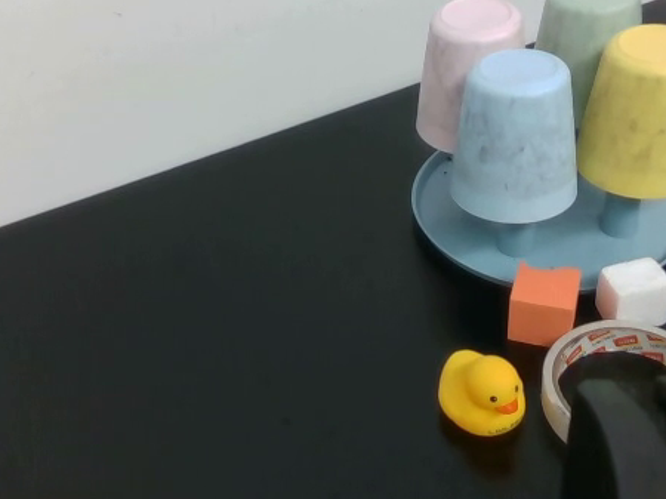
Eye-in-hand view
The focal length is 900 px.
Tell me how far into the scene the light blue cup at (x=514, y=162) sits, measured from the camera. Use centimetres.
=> Roughly 52.4 centimetres
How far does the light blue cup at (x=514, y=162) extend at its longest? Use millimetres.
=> Roughly 104 millimetres
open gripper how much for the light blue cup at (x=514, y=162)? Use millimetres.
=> Roughly 65 millimetres
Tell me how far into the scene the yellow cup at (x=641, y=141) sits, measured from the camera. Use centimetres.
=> Roughly 52.5 centimetres
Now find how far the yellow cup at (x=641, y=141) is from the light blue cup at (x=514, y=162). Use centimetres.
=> Roughly 7.4 centimetres
